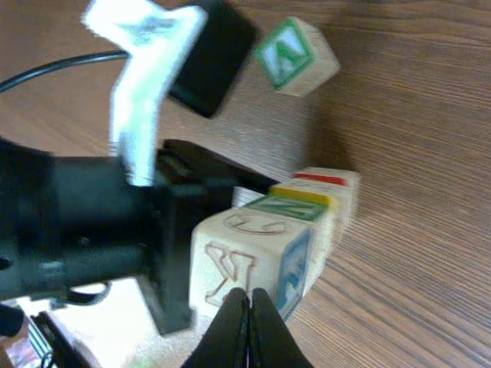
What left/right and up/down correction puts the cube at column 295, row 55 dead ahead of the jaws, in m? 0.025 m to the right, 0.059 m up
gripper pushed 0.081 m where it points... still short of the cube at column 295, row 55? yes
